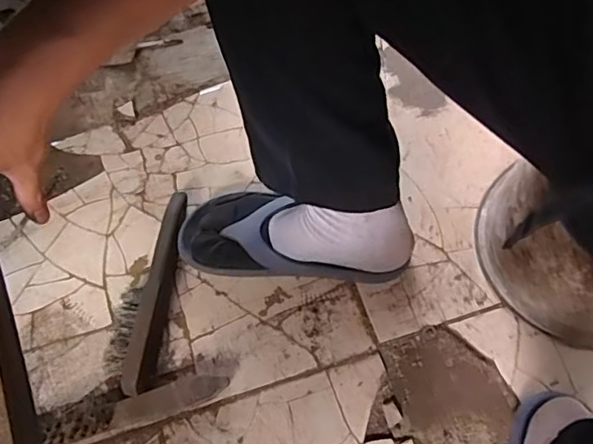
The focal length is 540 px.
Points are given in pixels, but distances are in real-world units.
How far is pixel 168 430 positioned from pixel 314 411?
15.2 centimetres

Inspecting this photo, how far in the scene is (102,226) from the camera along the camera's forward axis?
0.652 m

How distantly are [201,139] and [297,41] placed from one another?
0.254m

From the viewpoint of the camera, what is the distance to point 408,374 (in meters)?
0.569

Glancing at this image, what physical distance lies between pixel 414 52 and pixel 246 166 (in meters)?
0.260

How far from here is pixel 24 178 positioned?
0.394m

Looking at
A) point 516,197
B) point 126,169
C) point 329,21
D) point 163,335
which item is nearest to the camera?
point 329,21

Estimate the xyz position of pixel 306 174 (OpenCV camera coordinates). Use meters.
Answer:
(0.008, -0.042, 0.493)

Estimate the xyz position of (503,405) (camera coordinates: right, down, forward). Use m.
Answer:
(0.212, 0.189, 0.556)

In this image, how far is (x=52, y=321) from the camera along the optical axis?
59.6cm

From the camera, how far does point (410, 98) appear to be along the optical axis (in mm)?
699

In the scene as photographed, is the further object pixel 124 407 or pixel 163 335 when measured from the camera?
pixel 163 335

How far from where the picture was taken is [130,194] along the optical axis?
2.213 feet

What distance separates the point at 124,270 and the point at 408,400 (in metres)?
0.349

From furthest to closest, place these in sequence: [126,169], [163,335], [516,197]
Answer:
[126,169] > [163,335] > [516,197]

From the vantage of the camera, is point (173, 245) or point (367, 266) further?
point (173, 245)

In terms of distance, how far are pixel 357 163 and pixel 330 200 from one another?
46mm

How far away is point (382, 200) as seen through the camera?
1.654ft

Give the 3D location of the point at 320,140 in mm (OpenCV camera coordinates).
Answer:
(20, -70, 478)

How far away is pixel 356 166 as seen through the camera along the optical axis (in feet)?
1.577

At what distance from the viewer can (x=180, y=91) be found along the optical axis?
74.0 cm

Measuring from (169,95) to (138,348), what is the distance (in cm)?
35.6

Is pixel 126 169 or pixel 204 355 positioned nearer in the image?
pixel 204 355
